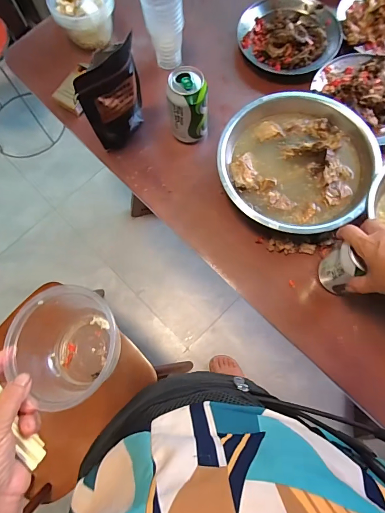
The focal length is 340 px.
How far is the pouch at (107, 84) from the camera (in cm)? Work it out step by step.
Edges: (102, 49), (118, 149)
Physical size ~ 16.3 cm
Apparent size = sqrt((118 - 102)**2 + (149 - 49)**2) = 101 px
Distance = focal length * physical size / apparent size = 340 * 16.3 / 101 = 54.9 cm
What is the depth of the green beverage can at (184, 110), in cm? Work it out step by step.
Edges: (187, 65), (187, 144)
Physical size ~ 13.0 cm
Apparent size = 144 - 65 = 79 px
Distance = focal length * physical size / apparent size = 340 * 13.0 / 79 = 55.9 cm
